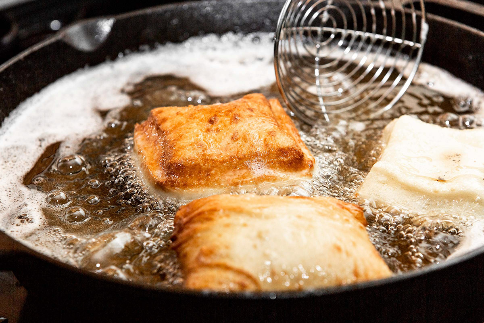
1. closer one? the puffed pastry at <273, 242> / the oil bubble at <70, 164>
the puffed pastry
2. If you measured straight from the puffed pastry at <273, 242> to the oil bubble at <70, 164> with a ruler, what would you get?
about 0.145m
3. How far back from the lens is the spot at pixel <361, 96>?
about 0.446m
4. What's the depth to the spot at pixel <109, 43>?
about 0.487m
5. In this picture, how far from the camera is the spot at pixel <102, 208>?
about 0.340m
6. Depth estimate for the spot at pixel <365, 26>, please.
about 0.489m
